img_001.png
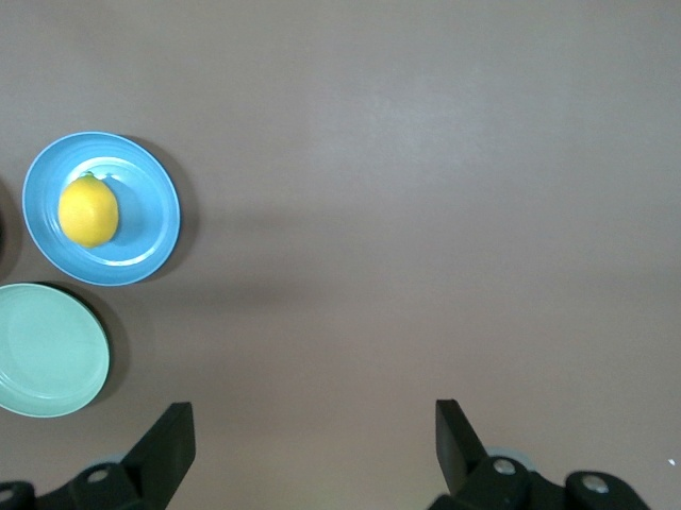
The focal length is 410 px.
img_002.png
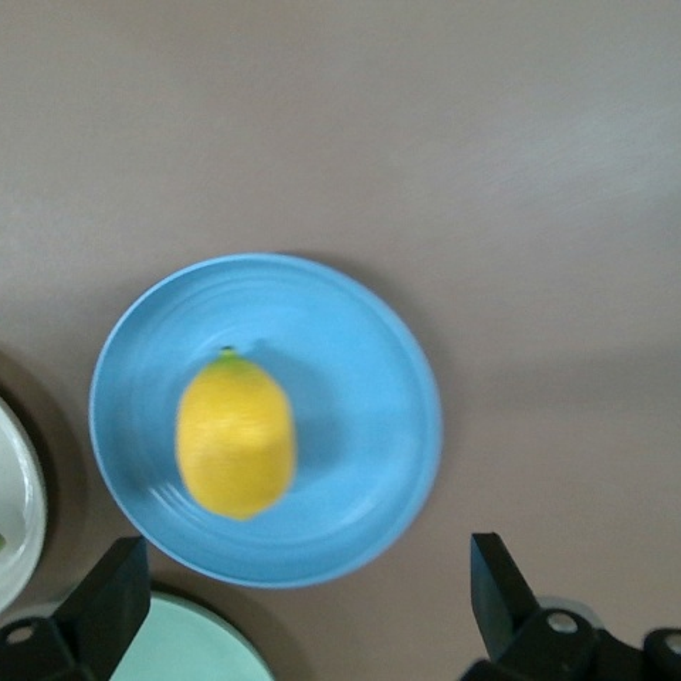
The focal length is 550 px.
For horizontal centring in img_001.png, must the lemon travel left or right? Right.
